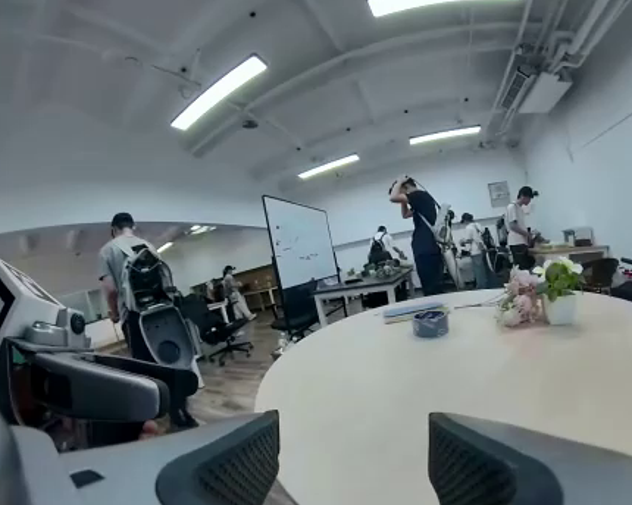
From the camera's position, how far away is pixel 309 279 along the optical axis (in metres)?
2.498

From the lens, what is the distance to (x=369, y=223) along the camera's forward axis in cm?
527.9

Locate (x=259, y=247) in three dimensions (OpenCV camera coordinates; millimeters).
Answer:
(-1473, -155, 5882)

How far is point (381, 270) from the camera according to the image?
7.267 feet

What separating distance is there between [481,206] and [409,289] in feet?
10.605

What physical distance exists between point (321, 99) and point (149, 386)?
408.9 centimetres

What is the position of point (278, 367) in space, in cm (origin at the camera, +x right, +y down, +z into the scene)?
(-9.8, 27.5, 49.1)

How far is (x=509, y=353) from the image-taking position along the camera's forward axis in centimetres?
28.6

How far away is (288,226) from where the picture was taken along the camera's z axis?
2.389 metres

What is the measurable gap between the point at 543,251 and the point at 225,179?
219.42 inches

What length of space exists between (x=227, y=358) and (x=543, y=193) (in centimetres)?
639.0

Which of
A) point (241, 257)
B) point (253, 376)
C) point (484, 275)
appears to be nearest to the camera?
point (253, 376)

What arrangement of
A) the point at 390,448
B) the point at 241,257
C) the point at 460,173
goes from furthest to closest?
the point at 241,257, the point at 460,173, the point at 390,448

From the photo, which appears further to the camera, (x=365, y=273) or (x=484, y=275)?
(x=484, y=275)

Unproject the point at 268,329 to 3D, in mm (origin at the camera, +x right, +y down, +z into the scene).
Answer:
(-970, 1483, 4185)

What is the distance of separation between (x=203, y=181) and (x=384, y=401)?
15.533ft

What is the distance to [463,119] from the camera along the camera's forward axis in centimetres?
360.5

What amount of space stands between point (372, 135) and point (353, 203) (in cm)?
163.9

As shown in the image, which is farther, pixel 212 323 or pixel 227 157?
pixel 227 157

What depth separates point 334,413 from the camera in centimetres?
26.8

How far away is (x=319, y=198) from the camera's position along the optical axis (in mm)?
5805

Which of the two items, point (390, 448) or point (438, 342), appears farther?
point (438, 342)

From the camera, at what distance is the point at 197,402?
68.94 inches
